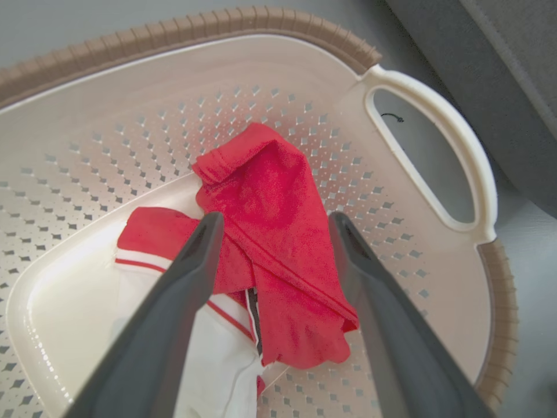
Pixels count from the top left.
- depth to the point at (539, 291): 34cm.
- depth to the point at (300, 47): 15cm.
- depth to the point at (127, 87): 14cm.
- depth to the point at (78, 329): 22cm.
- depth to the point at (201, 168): 19cm.
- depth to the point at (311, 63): 16cm.
